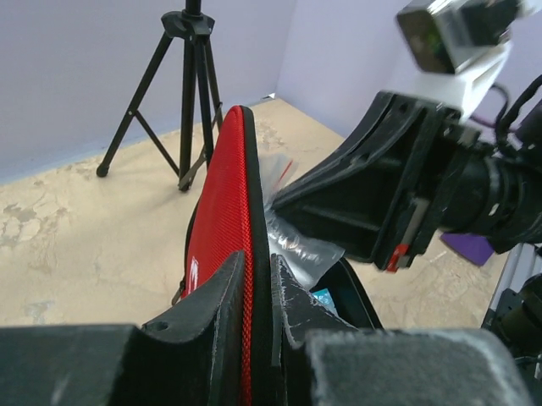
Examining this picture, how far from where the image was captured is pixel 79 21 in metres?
0.512

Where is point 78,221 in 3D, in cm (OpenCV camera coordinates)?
(-30.8, 2.4, 50.9)

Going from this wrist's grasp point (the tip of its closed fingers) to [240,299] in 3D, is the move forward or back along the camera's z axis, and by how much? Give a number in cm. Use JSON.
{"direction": "back", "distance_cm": 3.4}

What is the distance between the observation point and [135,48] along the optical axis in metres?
0.601

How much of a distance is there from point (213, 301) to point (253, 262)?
0.167 ft

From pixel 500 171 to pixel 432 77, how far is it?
7.3 centimetres

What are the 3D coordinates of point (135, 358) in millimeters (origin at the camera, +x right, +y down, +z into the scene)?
(-16, 17, 36)

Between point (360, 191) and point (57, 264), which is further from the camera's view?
point (57, 264)

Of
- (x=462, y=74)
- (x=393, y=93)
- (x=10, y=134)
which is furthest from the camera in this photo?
(x=10, y=134)

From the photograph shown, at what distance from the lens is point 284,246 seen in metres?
0.200

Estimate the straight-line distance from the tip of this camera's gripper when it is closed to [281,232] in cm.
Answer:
5.5

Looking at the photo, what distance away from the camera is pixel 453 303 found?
557 mm

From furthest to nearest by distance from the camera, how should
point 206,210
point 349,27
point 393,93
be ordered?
point 349,27
point 206,210
point 393,93

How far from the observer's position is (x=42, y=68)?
20.21 inches

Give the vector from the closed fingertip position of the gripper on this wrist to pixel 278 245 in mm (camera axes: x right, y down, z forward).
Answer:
(9, 0, 50)

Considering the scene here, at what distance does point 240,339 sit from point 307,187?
0.351 ft

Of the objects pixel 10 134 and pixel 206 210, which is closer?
pixel 206 210

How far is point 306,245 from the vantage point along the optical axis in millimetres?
204

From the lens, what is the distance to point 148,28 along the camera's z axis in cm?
59.7

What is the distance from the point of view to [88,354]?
0.032 m

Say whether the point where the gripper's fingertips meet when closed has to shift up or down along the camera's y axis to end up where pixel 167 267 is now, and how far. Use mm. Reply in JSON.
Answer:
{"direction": "down", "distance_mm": 67}

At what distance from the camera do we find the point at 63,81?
21.43 inches

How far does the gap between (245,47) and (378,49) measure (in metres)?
0.321

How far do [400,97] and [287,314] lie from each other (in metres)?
0.155

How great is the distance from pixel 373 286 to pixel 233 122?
16.04 inches

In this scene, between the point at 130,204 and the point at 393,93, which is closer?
the point at 393,93

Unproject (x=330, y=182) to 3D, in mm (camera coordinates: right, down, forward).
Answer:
(31, -14, 192)
